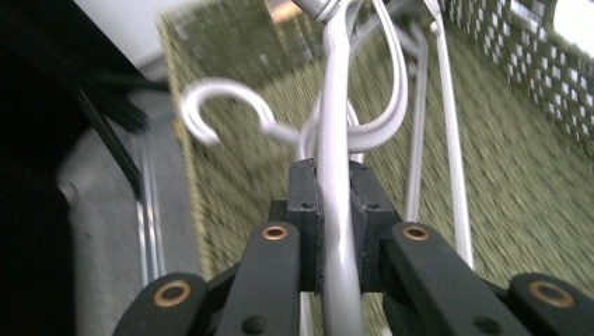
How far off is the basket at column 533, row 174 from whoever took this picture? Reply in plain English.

It's about 23.1cm away.

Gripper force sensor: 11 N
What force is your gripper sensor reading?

My gripper force sensor reads 11 N.

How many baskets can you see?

I can see one basket.

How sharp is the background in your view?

Somewhat blurry and soft.

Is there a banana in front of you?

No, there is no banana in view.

